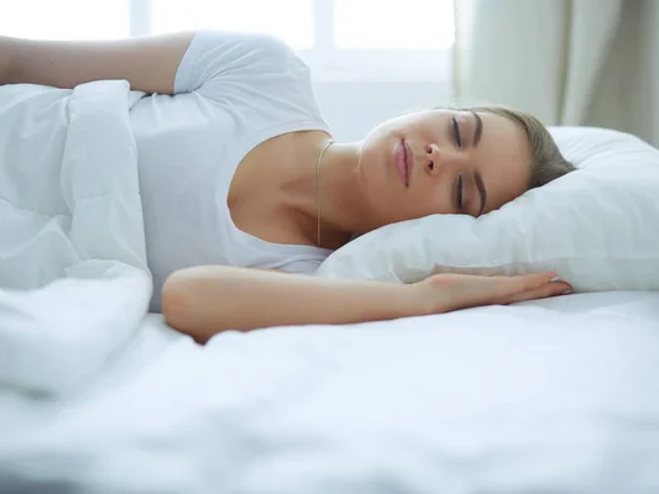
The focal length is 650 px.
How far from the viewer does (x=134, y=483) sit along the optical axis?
44 centimetres

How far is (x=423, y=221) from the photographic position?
1.04 meters

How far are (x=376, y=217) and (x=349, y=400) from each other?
0.67 metres

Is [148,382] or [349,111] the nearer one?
[148,382]

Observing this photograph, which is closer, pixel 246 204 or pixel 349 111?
pixel 246 204

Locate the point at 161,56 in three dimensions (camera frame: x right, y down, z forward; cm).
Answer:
(-33, -37, 129)

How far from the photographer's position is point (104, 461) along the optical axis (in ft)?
1.48

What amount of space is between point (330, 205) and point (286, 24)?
3.62 feet

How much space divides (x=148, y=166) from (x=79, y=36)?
48.0 inches

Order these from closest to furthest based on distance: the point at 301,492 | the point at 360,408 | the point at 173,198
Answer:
1. the point at 301,492
2. the point at 360,408
3. the point at 173,198

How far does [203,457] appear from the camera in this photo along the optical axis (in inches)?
18.4

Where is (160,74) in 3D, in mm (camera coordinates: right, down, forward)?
(-333, -339, 1294)

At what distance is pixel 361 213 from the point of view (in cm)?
122

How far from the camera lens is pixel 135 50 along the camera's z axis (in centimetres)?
128

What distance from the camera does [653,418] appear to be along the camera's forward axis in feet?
1.75

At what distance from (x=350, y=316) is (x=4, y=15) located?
1.82 m

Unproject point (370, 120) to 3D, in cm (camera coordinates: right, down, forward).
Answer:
(13, -39, 203)

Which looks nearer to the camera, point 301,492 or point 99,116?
point 301,492

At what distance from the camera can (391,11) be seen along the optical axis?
216 centimetres

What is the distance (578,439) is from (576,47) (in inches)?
58.4

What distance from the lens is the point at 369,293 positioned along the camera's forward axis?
2.87 ft

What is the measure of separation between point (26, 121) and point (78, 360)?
0.68 m

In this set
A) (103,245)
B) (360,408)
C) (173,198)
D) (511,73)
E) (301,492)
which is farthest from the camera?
(511,73)
